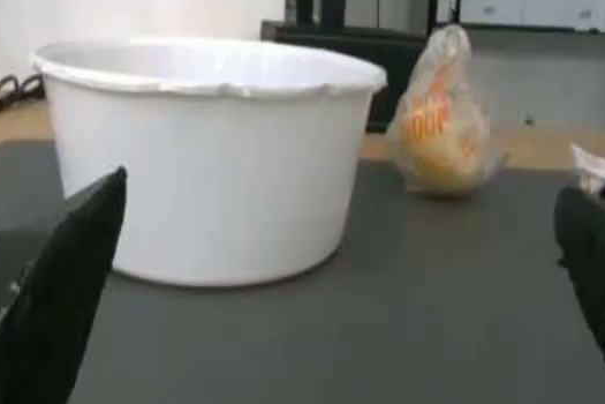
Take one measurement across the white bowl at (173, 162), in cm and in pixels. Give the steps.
True span ~ 17.4 cm
Endpoints: (59, 162), (356, 162)
Span in the image = 356 - 59 = 297 px
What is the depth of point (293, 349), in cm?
27.7
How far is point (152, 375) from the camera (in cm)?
25.1
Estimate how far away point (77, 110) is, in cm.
29.1
